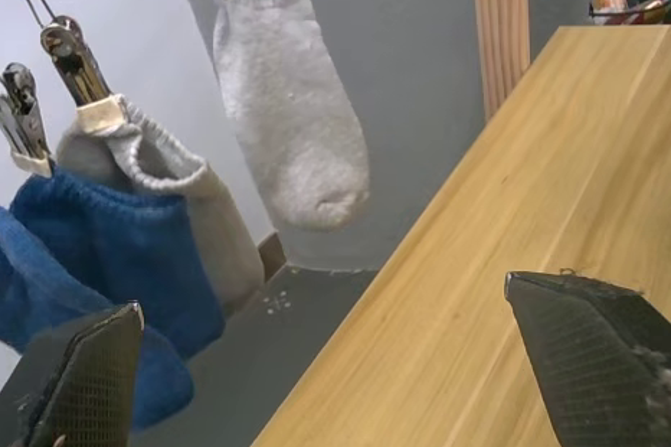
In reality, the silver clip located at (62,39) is 2 cm wide.
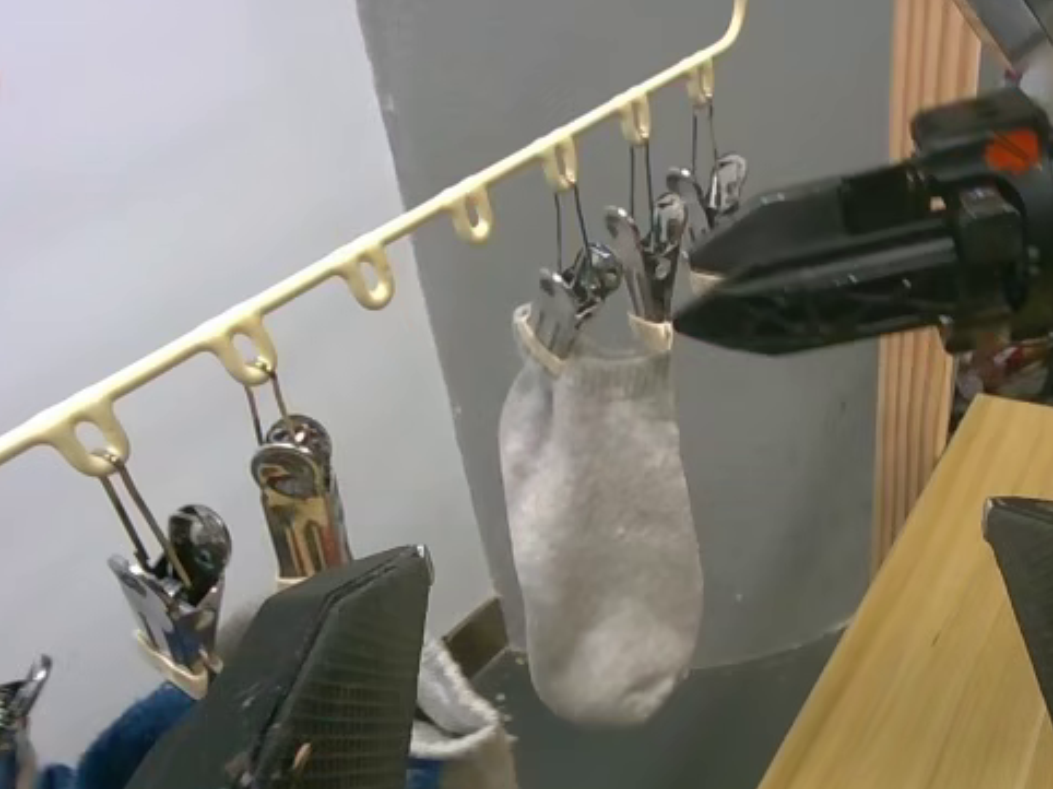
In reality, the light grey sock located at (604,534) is 6 cm wide.
